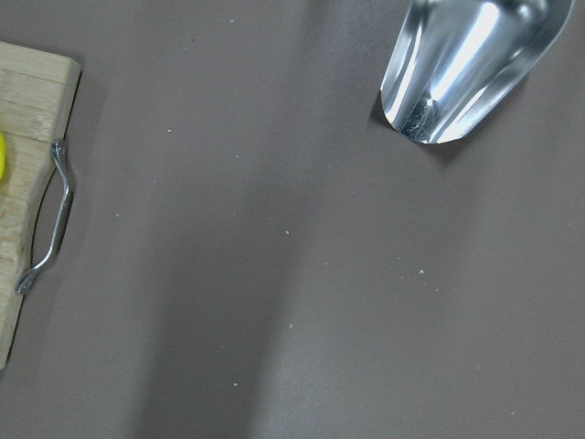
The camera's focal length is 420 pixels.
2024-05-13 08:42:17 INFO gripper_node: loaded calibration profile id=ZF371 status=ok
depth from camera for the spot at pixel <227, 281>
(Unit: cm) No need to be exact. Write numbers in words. Thirty-one centimetres.
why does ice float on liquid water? Ice floats because water expands as it freezes, making ice less dense than liquid water.
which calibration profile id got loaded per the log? The loaded calibration profile id is ZF371.
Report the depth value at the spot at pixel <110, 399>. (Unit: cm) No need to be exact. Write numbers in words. Thirty-one centimetres.
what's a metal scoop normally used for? It's normally used for scooping up and moving loose dry stuff like flour, grain or ice.
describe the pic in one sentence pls A shiny metal scoop and part of a wooden board with a metal handle lie on a plain grey-brown surface, with a bit of something yellow at the left edge.
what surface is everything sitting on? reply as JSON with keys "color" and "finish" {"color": "grey-brown", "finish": "smooth with small light specks"}
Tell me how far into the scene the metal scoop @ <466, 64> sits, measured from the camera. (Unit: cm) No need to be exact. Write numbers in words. Twenty-eight centimetres.
